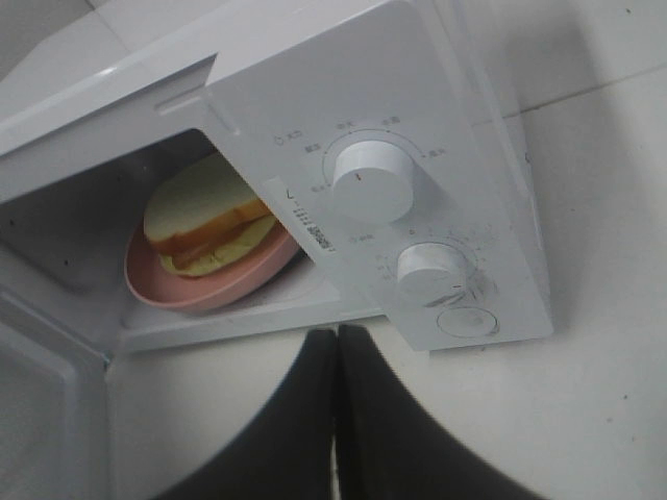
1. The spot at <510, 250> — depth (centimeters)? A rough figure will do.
around 27cm
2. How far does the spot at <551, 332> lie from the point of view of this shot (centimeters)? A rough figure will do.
around 33cm
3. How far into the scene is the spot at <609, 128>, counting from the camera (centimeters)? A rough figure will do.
around 45cm
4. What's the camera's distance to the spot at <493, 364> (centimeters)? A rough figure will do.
around 36cm
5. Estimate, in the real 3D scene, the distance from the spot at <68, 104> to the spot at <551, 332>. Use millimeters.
around 315mm
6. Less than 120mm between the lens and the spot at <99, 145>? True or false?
false
